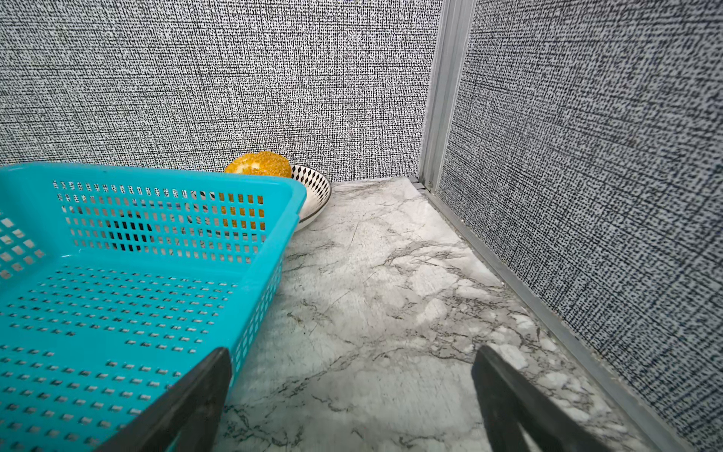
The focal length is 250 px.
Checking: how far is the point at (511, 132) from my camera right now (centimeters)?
Its depth is about 35.7 centimeters.
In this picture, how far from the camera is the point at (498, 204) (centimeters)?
38.8 centimeters.
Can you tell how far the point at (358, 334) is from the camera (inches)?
Roughly 9.3 inches from the viewpoint.
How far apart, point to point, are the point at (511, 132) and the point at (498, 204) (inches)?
Approximately 3.9 inches.
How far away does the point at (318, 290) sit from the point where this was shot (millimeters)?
Roughly 277 millimeters from the viewpoint.
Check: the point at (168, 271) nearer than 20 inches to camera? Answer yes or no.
yes
